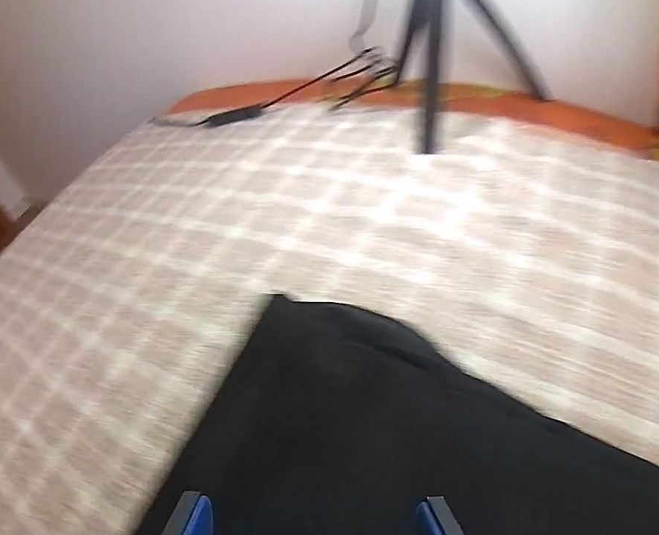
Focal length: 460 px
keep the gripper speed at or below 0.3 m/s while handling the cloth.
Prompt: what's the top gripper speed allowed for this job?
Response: 0.3 m/s

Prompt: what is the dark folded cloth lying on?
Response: the checked fabric

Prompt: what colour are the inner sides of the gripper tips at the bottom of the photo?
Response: blue

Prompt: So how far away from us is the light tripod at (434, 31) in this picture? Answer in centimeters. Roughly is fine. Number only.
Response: 33

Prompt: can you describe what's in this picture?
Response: a black cloth lies on a beige and white checked cover, with the legs of a black tripod and a dark cable near the wall behind it and two gripper tips at the bottom edge.

